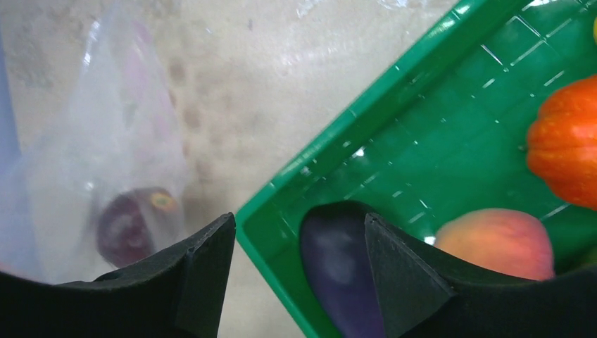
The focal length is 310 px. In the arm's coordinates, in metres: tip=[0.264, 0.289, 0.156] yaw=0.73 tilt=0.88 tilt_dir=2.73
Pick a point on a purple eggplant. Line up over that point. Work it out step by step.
Purple eggplant: at (334, 257)
Going straight down, the gripper lands at: (358, 202)
Gap right in the picture ≈ -0.009 m
Gap up in the picture ≈ -0.037 m
Picture right, in the arm's axes = (cos(yaw), sin(yaw)) = (cos(0.73), sin(0.73)) = (0.745, 0.667)
Picture up, in the arm's axes = (-sin(yaw), cos(yaw)) = (-0.667, 0.745)
Move = gap right × picture right + gap up × picture up = -0.009 × (0.745, 0.667) + (-0.037) × (-0.667, 0.745) = (0.018, -0.034) m
Target = tip + move = (0.264, 0.289) + (0.018, -0.034) = (0.282, 0.255) m
Distance to move = √(0.018² + (-0.034)²) = 0.038 m
Already lined up (within 0.02 m)? 0.038 ≥ 0.02, so no
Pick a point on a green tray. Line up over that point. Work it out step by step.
Green tray: at (417, 153)
Going straight down, the gripper lands at: (358, 202)
Gap right in the picture ≈ 0.039 m
Gap up in the picture ≈ 0.039 m
Picture right, in the arm's axes = (cos(yaw), sin(yaw)) = (cos(0.73), sin(0.73)) = (0.745, 0.667)
Picture up, in the arm's axes = (-sin(yaw), cos(yaw)) = (-0.667, 0.745)
Move = gap right × picture right + gap up × picture up = 0.039 × (0.745, 0.667) + 0.039 × (-0.667, 0.745) = (0.003, 0.055) m
Target = tip + move = (0.264, 0.289) + (0.003, 0.055) = (0.267, 0.344) m
Distance to move = √(0.003² + 0.055²) = 0.055 m
Already lined up (within 0.02 m)? 0.055 ≥ 0.02, so no
